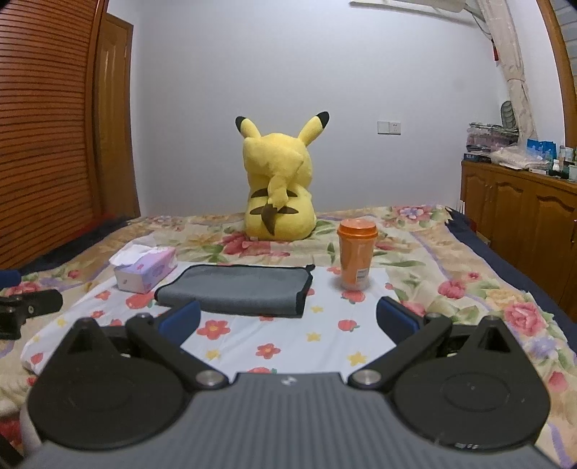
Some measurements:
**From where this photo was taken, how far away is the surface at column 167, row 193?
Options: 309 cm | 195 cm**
195 cm

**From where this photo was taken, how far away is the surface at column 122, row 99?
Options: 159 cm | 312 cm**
159 cm

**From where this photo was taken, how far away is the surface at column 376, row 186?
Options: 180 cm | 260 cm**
180 cm

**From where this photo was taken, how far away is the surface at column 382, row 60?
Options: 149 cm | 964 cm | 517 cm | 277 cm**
149 cm

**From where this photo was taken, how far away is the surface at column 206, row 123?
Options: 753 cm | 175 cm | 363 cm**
175 cm

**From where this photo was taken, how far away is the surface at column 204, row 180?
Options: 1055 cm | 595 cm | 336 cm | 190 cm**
190 cm

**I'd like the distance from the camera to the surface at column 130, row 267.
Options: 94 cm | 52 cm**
52 cm

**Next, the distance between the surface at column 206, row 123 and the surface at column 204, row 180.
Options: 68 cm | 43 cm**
43 cm

